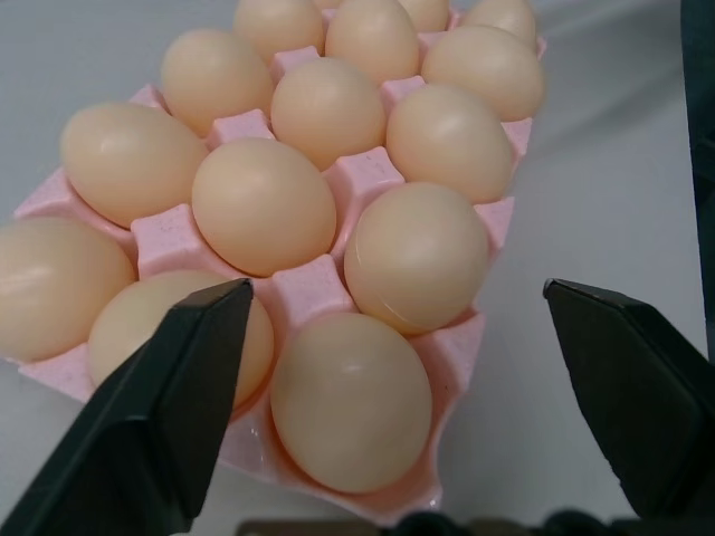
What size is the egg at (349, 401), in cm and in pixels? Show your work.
Actual size: about 3.9 cm
Endpoints: (287, 347), (416, 459)
Size in the image = sqrt((416 - 287)^2 + (459 - 347)^2) = 171 px
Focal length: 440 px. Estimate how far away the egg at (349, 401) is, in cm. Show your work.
Depth = focal length * actual size / size in the image = 440 * 3.9 / 171 = 10.0 cm
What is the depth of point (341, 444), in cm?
9.2
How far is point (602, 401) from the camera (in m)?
0.079
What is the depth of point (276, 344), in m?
0.114
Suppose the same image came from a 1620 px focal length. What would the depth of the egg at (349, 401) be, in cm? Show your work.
Depth = focal length * actual size / size in the image = 1620 * 3.9 / 171 = 36.9 cm
